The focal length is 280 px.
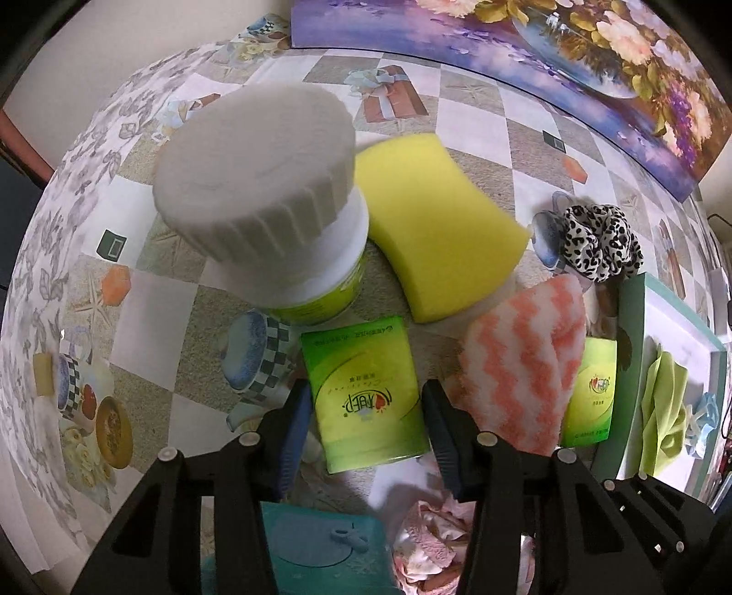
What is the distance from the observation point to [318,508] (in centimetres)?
12.4

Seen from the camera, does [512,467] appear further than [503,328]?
No

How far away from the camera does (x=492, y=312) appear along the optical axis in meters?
0.110

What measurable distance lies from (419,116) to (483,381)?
19.4 cm

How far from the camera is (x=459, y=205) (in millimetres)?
126

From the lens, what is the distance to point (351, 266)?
8.8 cm

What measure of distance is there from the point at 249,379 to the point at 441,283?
108 millimetres

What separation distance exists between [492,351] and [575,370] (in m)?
0.052

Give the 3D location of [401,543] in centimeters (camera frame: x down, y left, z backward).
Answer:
(11.4, -1.8, -10.4)

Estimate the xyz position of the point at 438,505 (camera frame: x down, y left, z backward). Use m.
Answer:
(0.105, -0.041, -0.125)

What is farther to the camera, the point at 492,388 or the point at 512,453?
the point at 492,388

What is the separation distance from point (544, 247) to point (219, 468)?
0.672ft

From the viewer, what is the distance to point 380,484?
12.8 cm

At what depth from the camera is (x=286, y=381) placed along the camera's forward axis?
138 mm

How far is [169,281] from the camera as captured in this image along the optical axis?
0.145 metres

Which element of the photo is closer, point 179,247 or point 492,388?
point 492,388

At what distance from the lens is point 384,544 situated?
0.098 meters

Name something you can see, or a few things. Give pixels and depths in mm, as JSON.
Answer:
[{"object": "green tissue pack", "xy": [366, 394], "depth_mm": 112}, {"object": "yellow sponge", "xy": [439, 220], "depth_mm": 124}, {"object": "white-capped bottle", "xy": [275, 202], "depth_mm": 46}]
